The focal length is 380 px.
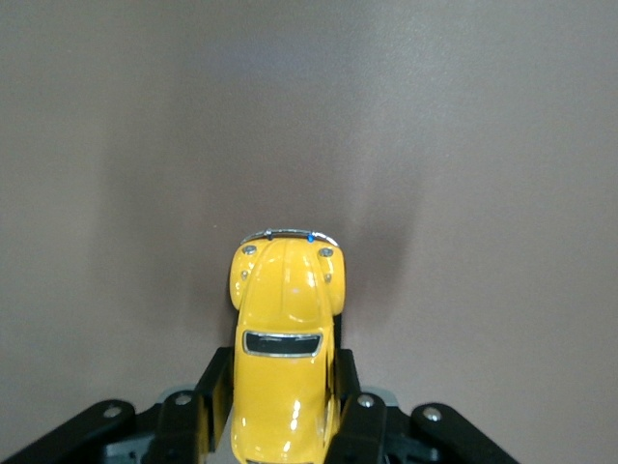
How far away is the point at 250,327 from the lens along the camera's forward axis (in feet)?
0.45

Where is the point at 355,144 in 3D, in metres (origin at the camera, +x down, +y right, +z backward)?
(-0.038, 0.019, -0.162)

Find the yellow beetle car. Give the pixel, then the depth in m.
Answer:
[286, 333], 0.134 m

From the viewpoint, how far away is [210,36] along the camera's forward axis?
15.8 centimetres

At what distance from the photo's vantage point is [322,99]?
16.0cm

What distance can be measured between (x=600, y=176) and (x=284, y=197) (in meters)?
0.14

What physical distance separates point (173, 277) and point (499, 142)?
15.5 cm

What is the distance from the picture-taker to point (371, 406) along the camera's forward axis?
11.3 centimetres

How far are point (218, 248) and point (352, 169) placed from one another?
0.222 feet

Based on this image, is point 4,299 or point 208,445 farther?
point 4,299

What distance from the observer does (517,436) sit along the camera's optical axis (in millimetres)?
171

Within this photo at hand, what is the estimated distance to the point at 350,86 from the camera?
0.16m

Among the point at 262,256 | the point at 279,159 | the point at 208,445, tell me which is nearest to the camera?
the point at 208,445

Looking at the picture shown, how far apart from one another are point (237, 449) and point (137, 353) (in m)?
0.06

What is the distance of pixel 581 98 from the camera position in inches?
6.40

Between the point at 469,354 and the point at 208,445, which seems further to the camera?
the point at 469,354

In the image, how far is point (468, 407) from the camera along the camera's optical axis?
170mm

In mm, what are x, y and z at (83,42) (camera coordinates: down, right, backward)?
(-81, -97, -157)
